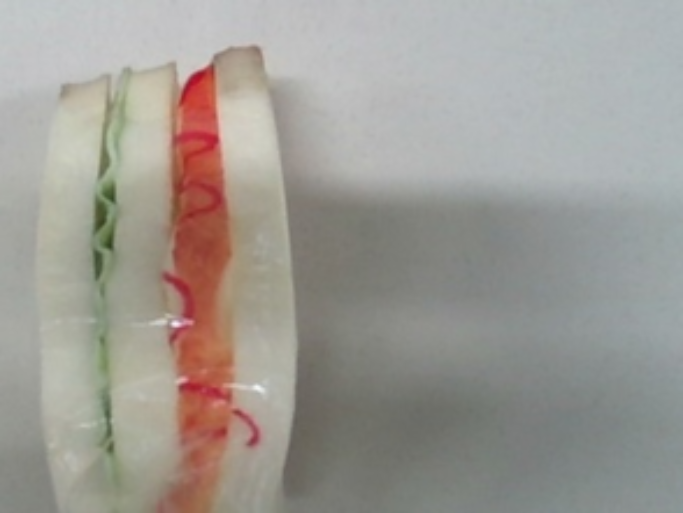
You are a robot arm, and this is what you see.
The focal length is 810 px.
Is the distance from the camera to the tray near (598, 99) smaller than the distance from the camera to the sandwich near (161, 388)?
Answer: no
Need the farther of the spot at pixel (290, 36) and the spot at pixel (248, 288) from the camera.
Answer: the spot at pixel (290, 36)
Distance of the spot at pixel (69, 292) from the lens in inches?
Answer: 5.7 in
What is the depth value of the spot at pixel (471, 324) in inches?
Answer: 9.2 in
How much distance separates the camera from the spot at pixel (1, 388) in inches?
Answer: 8.6 in
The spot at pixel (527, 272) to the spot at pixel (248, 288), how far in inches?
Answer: 4.3 in
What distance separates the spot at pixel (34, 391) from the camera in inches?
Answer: 8.7 in
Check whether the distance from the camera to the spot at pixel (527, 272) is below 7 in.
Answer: no
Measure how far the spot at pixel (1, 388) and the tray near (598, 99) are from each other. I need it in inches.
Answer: 7.2 in
